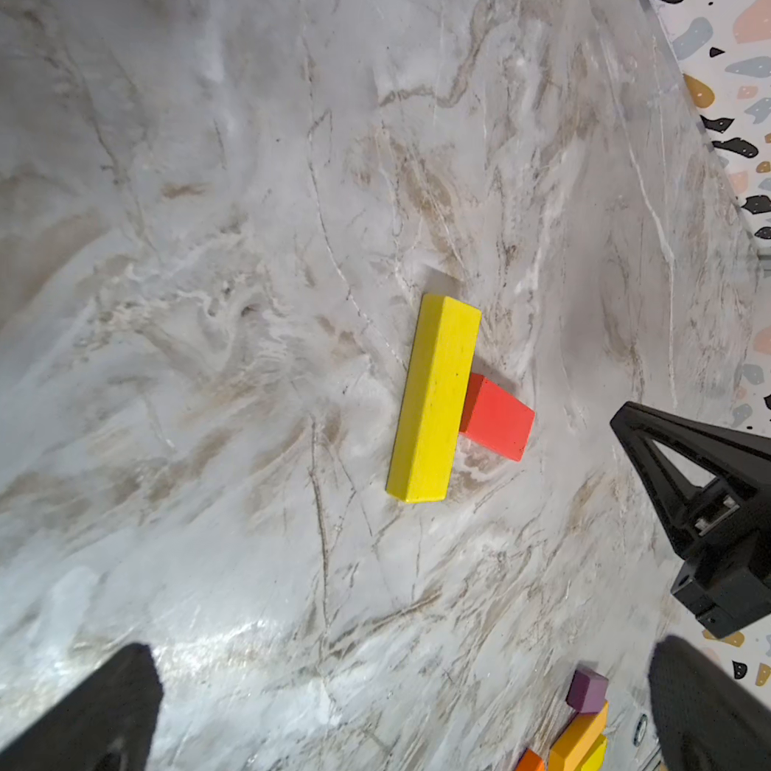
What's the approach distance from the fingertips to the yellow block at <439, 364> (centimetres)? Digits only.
14.2

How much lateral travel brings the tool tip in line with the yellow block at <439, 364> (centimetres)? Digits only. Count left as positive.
-1.6

